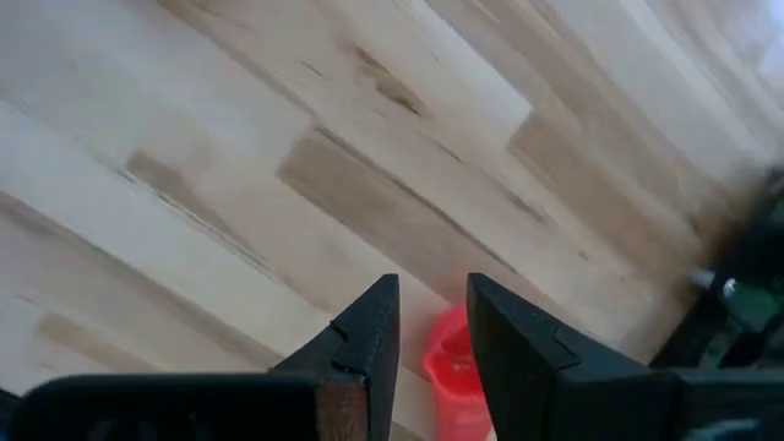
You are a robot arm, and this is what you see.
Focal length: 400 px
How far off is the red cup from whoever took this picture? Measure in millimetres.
242 millimetres.
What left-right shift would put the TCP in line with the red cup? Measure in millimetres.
20 millimetres to the right.
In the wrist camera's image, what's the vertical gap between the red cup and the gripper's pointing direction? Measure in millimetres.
111 millimetres down.
